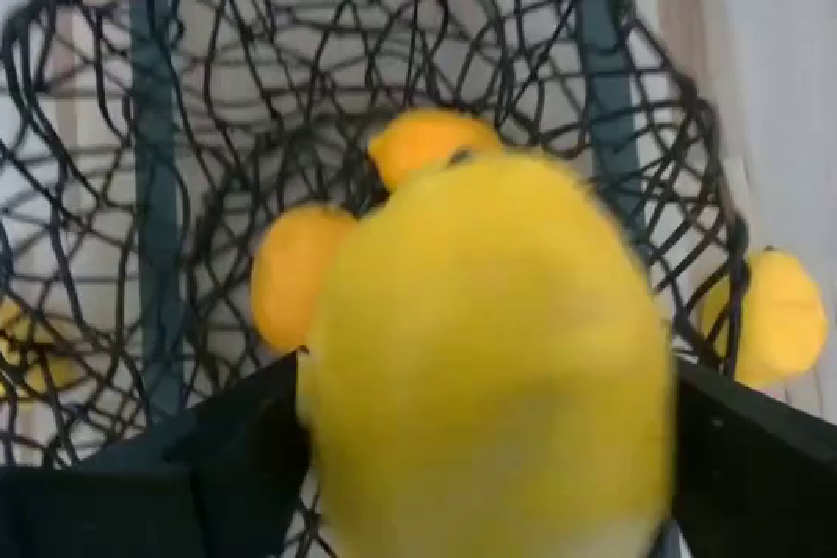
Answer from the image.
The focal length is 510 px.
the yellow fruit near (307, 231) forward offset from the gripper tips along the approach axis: 5 inches.
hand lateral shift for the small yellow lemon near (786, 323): 6 inches to the right.
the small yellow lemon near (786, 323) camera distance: 9 inches.
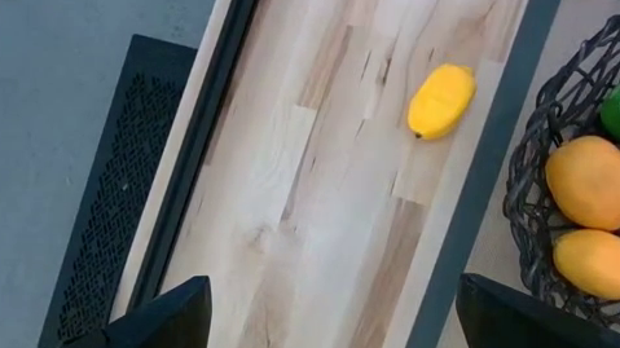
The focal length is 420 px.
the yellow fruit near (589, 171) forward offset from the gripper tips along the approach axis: 8 inches.
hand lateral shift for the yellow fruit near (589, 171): 8 inches to the right.
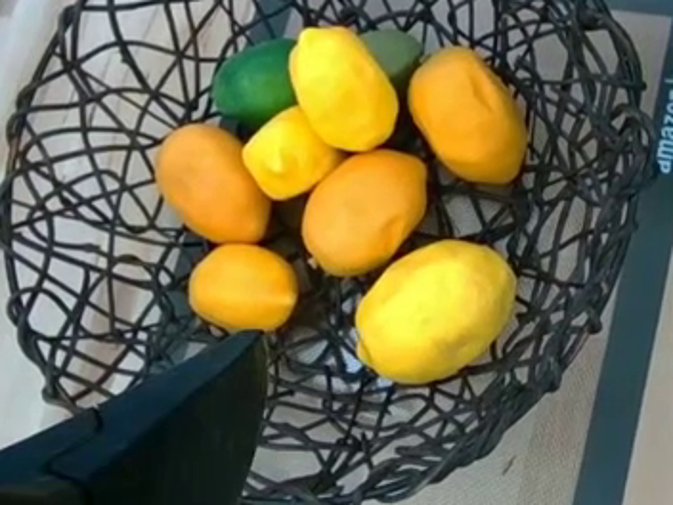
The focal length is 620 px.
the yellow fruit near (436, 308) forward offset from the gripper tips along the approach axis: 7 inches.
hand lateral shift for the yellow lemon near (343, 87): 2 inches to the left.
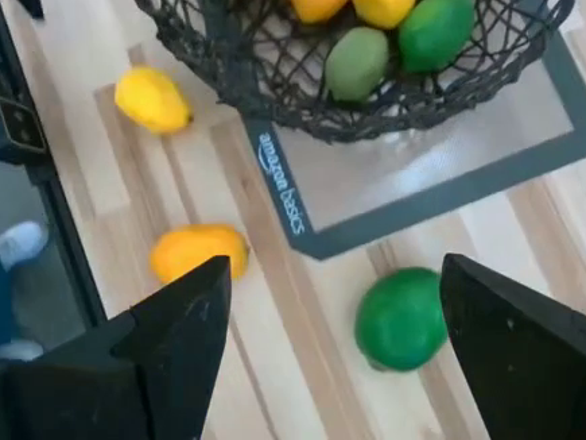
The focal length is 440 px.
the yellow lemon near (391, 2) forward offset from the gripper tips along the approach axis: 11 inches.
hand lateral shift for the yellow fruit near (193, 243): 4 inches to the left.
